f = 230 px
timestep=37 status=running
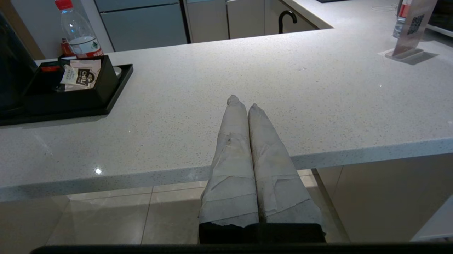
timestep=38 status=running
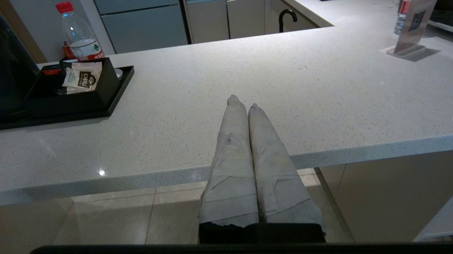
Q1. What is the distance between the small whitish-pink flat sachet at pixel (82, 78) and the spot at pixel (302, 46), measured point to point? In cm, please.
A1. 60.3

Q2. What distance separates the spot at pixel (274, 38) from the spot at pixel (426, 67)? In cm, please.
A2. 42.9

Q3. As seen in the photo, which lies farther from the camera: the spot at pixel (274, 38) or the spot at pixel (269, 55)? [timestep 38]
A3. spot at pixel (274, 38)

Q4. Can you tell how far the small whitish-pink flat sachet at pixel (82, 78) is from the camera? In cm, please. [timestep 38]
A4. 50.2

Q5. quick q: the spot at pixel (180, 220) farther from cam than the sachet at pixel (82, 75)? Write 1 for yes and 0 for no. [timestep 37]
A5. 1

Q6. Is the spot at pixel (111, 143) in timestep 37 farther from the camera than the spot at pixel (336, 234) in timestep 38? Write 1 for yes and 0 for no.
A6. 0

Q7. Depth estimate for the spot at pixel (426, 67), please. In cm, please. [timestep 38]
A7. 52.9

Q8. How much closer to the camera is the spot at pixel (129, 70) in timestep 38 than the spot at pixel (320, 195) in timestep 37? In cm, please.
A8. 66.6

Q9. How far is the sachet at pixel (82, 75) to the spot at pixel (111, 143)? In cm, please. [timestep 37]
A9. 19.6

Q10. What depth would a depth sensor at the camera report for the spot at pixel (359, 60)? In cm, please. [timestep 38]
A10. 59.2

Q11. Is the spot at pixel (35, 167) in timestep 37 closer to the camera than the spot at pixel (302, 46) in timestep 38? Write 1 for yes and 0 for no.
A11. 1

